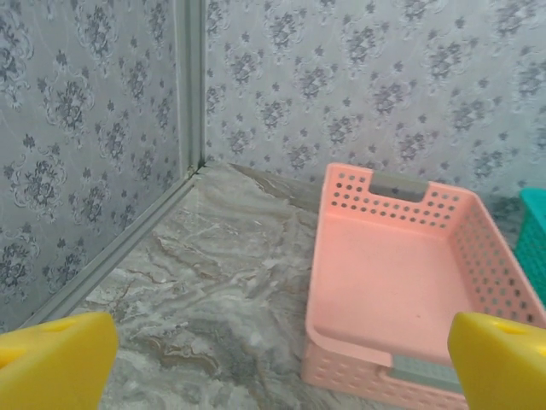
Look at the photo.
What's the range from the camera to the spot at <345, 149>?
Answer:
Depth: 56.3 cm.
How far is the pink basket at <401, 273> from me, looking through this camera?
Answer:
42.7 cm or so.
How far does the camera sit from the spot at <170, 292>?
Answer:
About 36.4 cm from the camera.
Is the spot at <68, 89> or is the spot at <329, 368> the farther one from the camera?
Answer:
The spot at <68, 89> is farther.
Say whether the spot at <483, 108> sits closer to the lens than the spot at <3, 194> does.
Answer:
no
